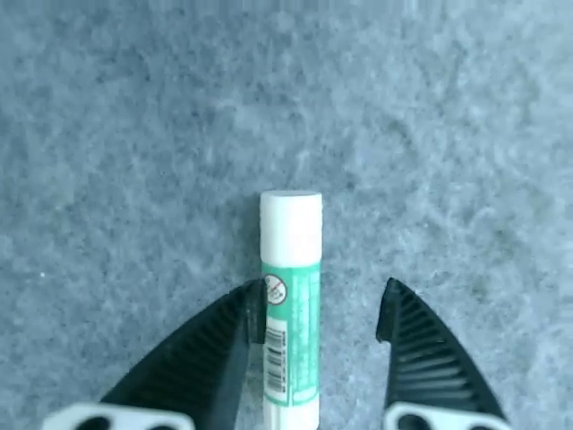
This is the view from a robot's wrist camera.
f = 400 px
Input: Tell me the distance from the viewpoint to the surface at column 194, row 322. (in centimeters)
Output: 10.2 cm
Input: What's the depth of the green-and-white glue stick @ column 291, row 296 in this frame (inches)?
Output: 4.8 in
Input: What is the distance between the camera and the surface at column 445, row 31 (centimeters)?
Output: 13.1 cm
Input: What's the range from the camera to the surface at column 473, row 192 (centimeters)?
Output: 14.0 cm
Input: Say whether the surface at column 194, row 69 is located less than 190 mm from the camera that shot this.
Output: Yes
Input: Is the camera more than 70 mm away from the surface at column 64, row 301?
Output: Yes
